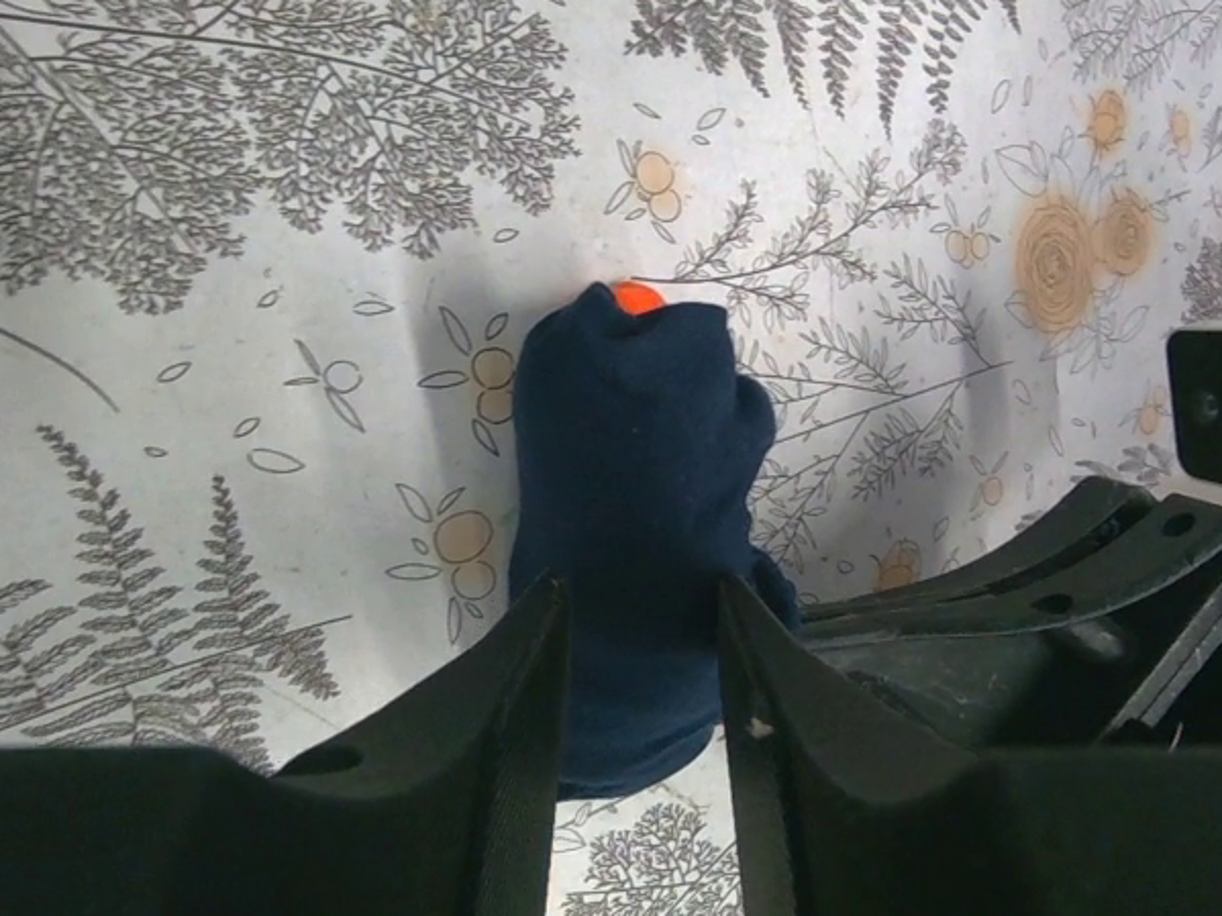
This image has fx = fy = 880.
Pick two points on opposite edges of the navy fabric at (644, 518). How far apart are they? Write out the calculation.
True span: about 9.0 cm
Opposite edges: (618, 304), (675, 770)
Span in the image = sqrt((675 - 618)^2 + (770 - 304)^2) = 469 px
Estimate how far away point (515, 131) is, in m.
0.186
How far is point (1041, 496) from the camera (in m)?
0.292
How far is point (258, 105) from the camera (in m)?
0.160
